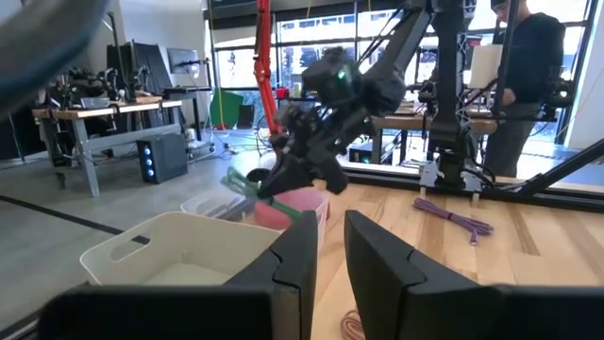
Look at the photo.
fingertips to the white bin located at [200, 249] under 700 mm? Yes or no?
yes
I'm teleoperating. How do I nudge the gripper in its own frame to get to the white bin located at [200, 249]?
left by 155 mm, down by 190 mm, forward by 265 mm
